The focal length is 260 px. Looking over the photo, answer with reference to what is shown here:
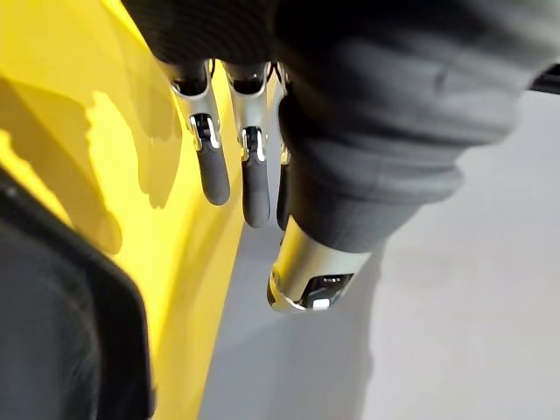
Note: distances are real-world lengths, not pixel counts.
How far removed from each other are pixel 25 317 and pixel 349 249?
8.2 centimetres

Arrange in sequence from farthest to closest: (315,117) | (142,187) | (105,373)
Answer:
1. (142,187)
2. (105,373)
3. (315,117)

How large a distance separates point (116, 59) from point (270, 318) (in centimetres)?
54.6

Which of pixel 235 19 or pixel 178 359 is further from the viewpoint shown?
pixel 178 359

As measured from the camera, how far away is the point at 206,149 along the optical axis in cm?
11.9

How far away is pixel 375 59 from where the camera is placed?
4.2 cm

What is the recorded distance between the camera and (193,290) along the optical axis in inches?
8.21

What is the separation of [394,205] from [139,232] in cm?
11.5

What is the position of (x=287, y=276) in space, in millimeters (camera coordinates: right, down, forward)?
(0, 20, 88)

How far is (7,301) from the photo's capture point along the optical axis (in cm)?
6.6

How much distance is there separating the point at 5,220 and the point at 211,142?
73 millimetres

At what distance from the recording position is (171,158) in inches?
5.58

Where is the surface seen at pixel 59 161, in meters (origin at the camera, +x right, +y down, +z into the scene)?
(-0.068, -0.017, 0.078)

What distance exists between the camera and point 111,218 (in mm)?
104

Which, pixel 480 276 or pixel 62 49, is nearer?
pixel 62 49

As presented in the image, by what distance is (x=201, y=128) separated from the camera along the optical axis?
11.3 centimetres

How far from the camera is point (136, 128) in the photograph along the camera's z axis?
0.363ft

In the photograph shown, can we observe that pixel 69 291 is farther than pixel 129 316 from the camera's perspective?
No

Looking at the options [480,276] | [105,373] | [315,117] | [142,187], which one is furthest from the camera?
[480,276]

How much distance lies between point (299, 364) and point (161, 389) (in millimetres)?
453

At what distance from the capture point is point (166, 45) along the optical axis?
0.263ft

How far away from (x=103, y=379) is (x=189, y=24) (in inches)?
4.12

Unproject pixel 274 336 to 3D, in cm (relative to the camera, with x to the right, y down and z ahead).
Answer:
(-2.8, 25.1, 55.7)
